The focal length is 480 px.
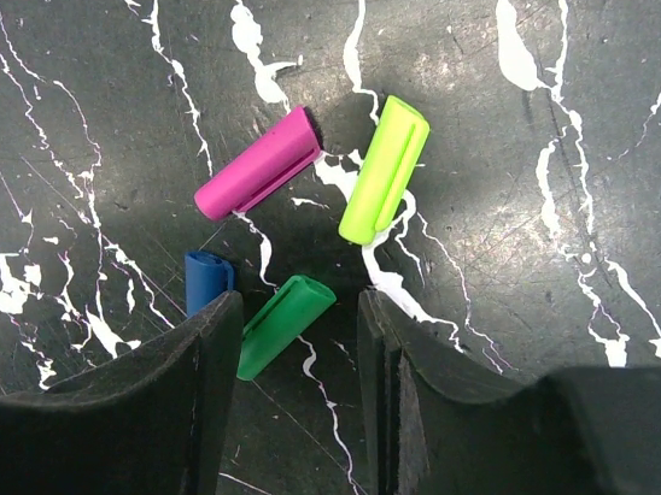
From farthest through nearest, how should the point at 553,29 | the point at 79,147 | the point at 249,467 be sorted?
the point at 249,467 → the point at 79,147 → the point at 553,29

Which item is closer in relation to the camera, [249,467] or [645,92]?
[645,92]

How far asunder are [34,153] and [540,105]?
0.155 metres

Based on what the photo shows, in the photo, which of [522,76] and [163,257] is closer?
[522,76]

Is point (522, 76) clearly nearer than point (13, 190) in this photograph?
Yes

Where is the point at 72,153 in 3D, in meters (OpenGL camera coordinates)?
(-0.082, 0.030, -0.149)

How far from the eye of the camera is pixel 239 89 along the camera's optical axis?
13.9 cm

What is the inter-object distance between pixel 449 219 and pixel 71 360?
141 mm

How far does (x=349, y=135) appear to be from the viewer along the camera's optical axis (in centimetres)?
13.9

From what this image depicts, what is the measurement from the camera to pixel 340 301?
15.4cm

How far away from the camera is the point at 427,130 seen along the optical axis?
0.418 ft

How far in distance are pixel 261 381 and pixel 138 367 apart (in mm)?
86

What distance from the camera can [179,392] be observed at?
0.082 m

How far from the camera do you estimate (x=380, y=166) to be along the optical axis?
0.130m

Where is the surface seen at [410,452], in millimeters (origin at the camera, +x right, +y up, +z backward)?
(13, -34, -78)

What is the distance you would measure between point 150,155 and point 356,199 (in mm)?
66

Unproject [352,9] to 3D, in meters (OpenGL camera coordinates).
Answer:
(0.006, 0.066, -0.130)

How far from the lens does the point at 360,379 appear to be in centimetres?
16.0

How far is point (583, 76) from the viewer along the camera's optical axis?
12.9cm

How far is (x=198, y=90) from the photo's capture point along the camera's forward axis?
140mm

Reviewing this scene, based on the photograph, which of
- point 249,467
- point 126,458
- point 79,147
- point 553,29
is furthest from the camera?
point 249,467

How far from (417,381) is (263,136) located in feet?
0.278
